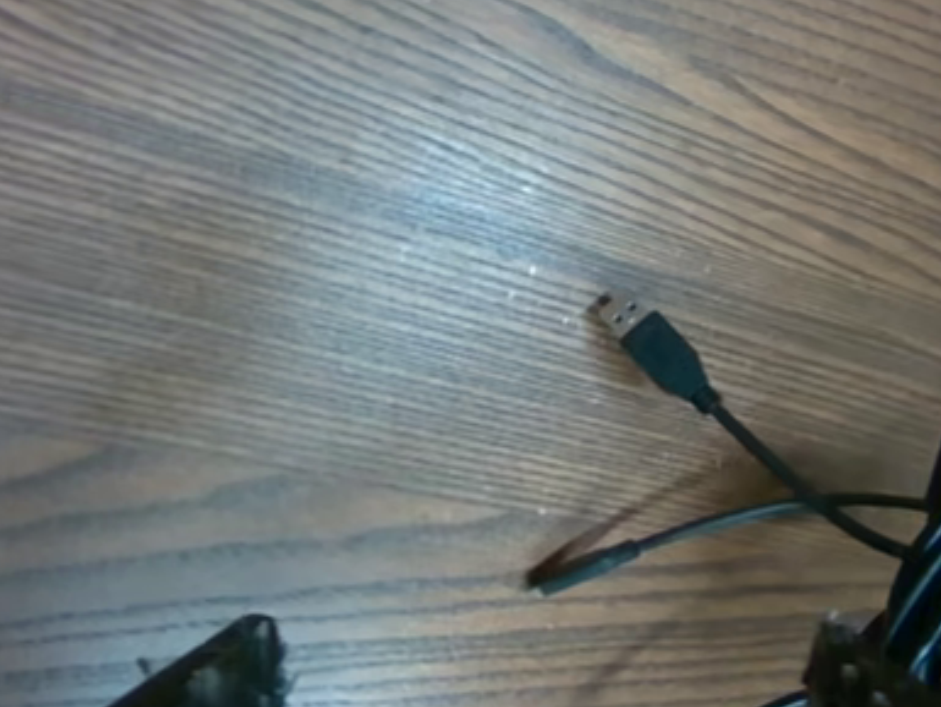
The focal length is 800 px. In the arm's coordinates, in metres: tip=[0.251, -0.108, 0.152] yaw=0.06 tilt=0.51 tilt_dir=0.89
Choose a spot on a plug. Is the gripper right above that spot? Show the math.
Plug: pixel (629, 329)
Going straight down, the gripper lands at: (370, 448)
Offset right in the image ≈ 0.087 m
Offset up in the image ≈ 0.037 m
Image right, in the arm's axes = (cos(yaw), sin(yaw)) = (cos(0.06), sin(0.06)) = (0.998, 0.060)
Image up, in the arm's axes = (-sin(yaw), cos(yaw)) = (-0.060, 0.998)
Move = offset right * image right + offset up * image up = 0.087 * (0.998, 0.060) + 0.037 * (-0.060, 0.998) = (0.085, 0.042) m
Goal = tip + move = (0.251, -0.108) + (0.085, 0.042) = (0.336, -0.066) m
Distance to move = sqrt(0.085^2 + 0.042^2) = 0.095 m
Lined up (within 0.02 m)? 0.095 >= 0.02, so no
